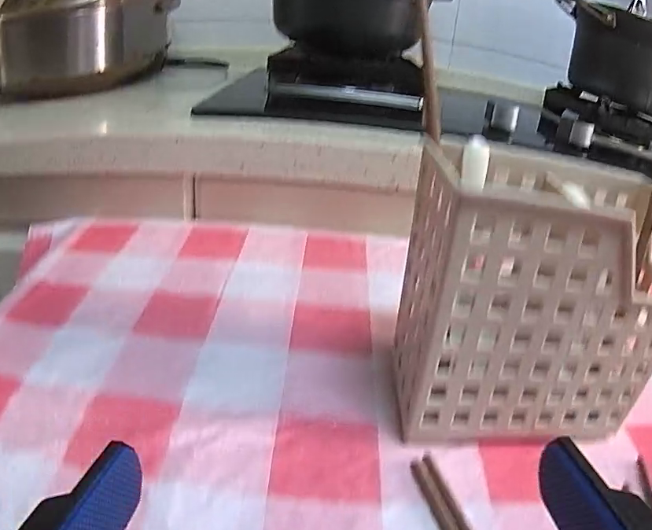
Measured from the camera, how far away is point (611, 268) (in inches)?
7.55

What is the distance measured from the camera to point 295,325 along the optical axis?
34.0cm

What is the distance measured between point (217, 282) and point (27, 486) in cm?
22.1

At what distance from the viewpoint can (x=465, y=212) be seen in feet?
0.595

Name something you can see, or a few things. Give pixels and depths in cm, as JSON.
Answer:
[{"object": "basket", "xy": [532, 327], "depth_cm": 20.8}]

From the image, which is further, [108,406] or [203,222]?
[203,222]

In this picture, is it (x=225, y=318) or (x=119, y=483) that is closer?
(x=119, y=483)

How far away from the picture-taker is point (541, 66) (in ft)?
3.021

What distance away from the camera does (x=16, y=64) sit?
567 millimetres

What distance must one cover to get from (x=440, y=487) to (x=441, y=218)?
0.432 ft

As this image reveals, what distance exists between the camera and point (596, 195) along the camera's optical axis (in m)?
0.256

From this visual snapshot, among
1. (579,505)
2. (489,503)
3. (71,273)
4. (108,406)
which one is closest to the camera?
(579,505)

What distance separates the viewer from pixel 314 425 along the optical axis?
258 mm

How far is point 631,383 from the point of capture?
0.227 metres

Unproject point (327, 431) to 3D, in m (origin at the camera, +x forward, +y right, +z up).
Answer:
(0.255, 0.001, -0.091)

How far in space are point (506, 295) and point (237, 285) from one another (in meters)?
0.233

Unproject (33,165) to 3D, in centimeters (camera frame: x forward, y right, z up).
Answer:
(42.9, -30.0, 10.9)

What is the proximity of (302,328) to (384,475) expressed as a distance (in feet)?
0.439
